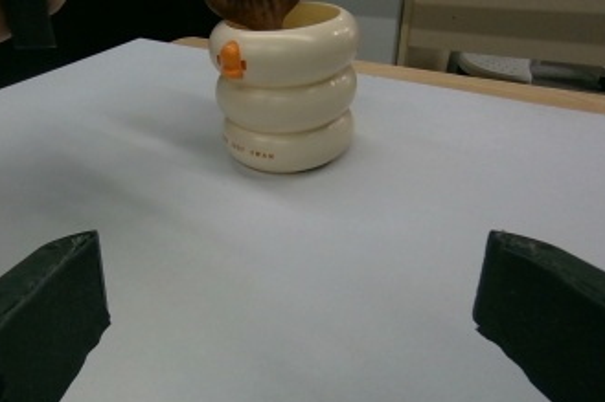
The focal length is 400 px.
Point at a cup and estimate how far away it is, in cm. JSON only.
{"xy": [287, 87], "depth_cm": 25.5}
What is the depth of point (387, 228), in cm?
24.2
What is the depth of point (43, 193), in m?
0.308
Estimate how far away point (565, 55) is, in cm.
114.0
